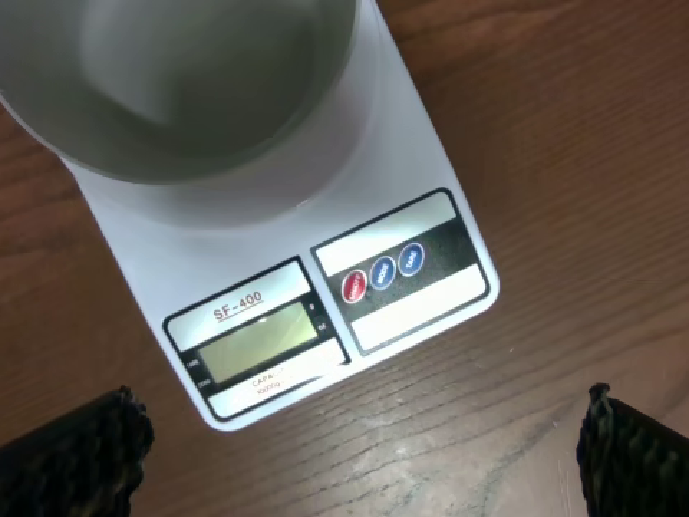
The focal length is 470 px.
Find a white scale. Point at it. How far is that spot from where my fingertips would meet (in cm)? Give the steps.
Where the fingertips would meet: pixel (363, 424), depth: about 9.5 cm
White scale: pixel (302, 273), depth: about 20.8 cm
Ahead = object depth - fingertip depth = 20.8 - 9.5 = 11.3 cm
Right of the fingertips: about -2.8 cm
Down from the fingertips: about -2.7 cm
Straight-line distance = sqrt(ahead^2 + right^2 + down^2) = sqrt(11.3^2 + (-2.8)^2 + (-2.7)^2) = 12.0 cm
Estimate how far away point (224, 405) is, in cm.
21.2
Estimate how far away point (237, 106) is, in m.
0.187
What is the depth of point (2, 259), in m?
0.221
